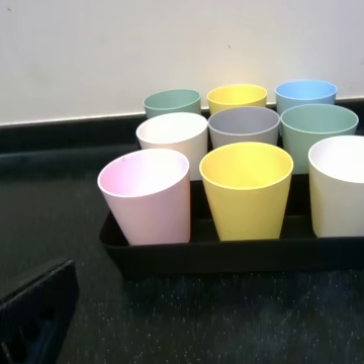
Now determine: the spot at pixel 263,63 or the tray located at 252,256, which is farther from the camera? The spot at pixel 263,63.
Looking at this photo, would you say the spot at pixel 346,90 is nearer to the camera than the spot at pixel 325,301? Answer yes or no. No.
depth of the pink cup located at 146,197 9.7in.
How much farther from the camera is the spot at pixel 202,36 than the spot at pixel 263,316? 7.3in.
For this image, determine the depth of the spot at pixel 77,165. 19.4in.
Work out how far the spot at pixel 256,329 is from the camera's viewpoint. 9.3in.
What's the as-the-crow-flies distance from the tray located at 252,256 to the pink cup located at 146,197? 3.9in.
